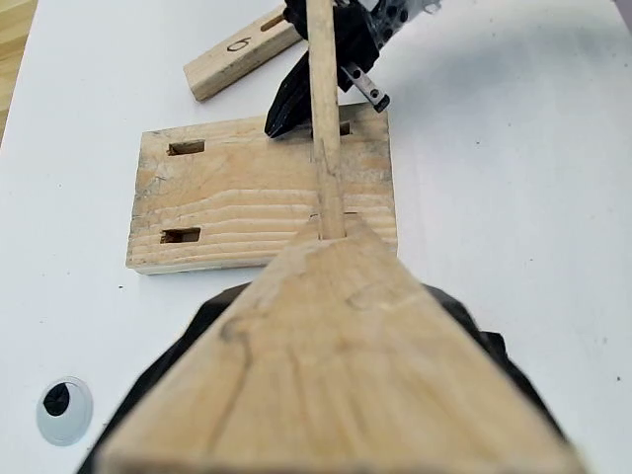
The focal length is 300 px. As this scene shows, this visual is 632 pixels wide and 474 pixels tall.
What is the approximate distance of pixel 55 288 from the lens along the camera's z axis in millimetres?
288

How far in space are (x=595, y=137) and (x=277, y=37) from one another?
306 mm

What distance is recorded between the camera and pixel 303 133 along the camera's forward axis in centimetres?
25.6

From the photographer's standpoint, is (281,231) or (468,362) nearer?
(468,362)

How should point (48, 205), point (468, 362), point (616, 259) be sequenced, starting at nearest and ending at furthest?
point (468, 362) → point (616, 259) → point (48, 205)

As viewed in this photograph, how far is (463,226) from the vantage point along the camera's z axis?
0.252 m

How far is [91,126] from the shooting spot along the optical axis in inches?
12.84

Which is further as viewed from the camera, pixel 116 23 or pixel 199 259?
pixel 116 23

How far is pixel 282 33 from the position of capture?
299 millimetres

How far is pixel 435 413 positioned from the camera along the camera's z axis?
0.044 meters

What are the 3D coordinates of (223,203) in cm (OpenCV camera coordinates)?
(-8.5, -4.6, 25.1)

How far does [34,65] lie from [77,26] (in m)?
0.073

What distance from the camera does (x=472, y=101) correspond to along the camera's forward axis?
276 millimetres

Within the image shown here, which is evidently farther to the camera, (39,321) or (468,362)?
(39,321)

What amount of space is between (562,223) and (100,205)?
423 millimetres

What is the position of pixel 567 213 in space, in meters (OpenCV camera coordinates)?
(0.196, -0.037, 0.243)

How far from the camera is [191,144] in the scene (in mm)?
272

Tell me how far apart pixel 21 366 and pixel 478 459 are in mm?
393

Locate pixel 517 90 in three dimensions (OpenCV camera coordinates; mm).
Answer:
(176, -154, 273)

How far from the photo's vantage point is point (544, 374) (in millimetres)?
220

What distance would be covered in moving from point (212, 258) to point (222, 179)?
0.069 meters

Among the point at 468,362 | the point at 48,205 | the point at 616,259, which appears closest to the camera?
the point at 468,362

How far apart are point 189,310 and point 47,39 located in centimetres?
41.1
